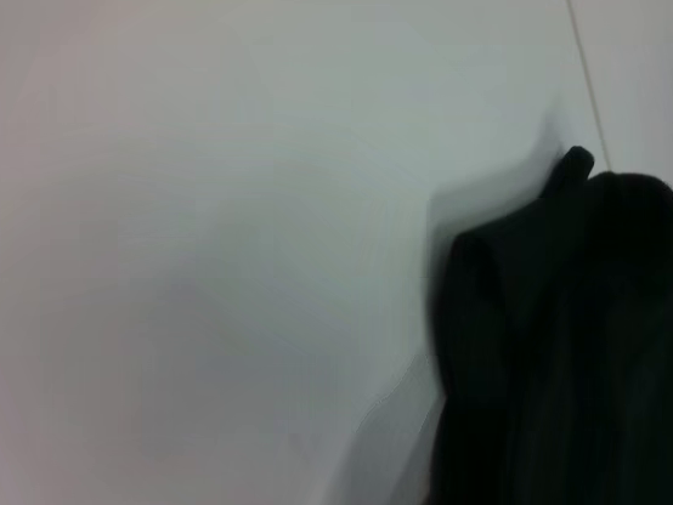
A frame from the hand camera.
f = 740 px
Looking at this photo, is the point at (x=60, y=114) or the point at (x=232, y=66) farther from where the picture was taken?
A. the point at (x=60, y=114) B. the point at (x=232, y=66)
B. the point at (x=232, y=66)
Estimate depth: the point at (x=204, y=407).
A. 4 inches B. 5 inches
B. 5 inches
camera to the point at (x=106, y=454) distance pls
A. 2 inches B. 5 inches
B. 5 inches
